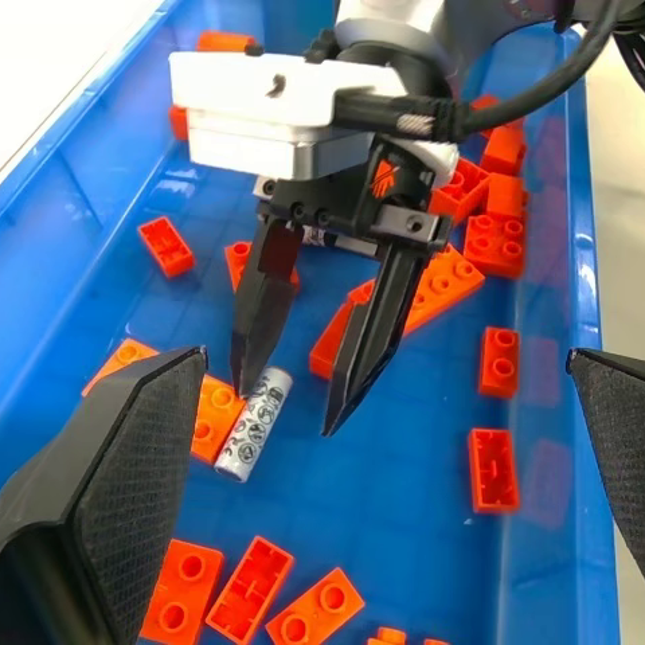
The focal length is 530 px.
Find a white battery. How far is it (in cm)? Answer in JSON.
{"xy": [239, 453], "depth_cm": 20.1}
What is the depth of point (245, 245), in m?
0.257
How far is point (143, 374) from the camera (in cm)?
7.9
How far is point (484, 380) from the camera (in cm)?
21.9
